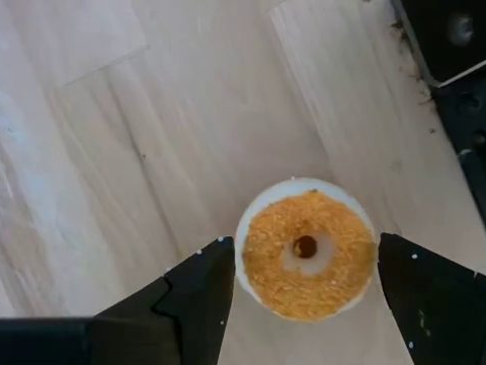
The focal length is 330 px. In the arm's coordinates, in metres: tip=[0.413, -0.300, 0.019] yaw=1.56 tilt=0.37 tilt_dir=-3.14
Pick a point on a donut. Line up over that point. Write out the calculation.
Donut: at (305, 243)
Going straight down, the gripper lands at: (303, 243)
Gap right in the image ≈ 0.000 m
Gap up in the image ≈ 0.001 m
Image right, in the arm's axes = (cos(yaw), sin(yaw)) = (cos(1.56), sin(1.56)) = (0.011, 1.000)
Image up, in the arm's axes = (-sin(yaw), cos(yaw)) = (-1.000, 0.011)
Move = gap right · image right + gap up · image up = 0.000 · (0.011, 1.000) + 0.001 · (-1.000, 0.011) = (-0.001, 0.000) m
Goal = tip + move = (0.413, -0.300) + (-0.001, 0.000) = (0.412, -0.300) m
Length of the move = √((-0.001)² + 0.000²) = 0.001 m
Lined up before the move (within 0.02 m)? 0.001 < 0.02, so yes
